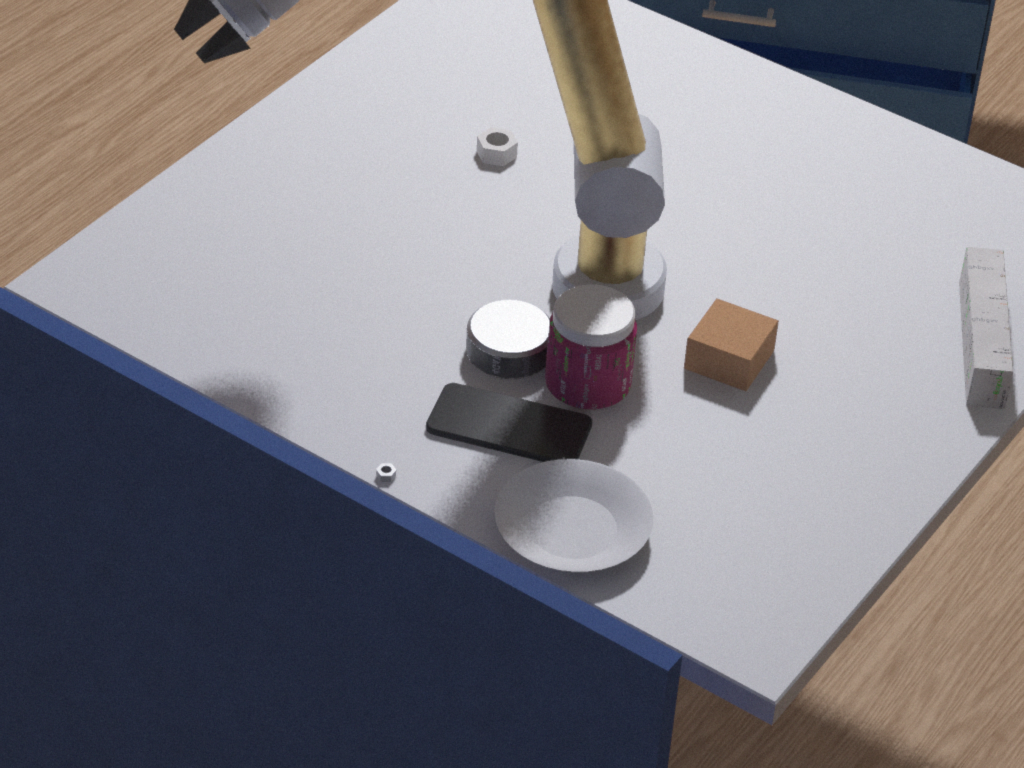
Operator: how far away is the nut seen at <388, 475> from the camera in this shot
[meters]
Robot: Approximately 2.42 m.
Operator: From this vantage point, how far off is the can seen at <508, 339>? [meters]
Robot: Approximately 2.53 m.
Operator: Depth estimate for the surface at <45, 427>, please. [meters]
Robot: Approximately 2.26 m.
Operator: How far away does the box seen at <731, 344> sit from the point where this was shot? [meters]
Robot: Approximately 2.53 m.
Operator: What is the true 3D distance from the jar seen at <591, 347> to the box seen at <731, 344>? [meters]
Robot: Approximately 0.16 m.
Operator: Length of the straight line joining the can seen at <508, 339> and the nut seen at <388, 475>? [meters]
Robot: Approximately 0.20 m.
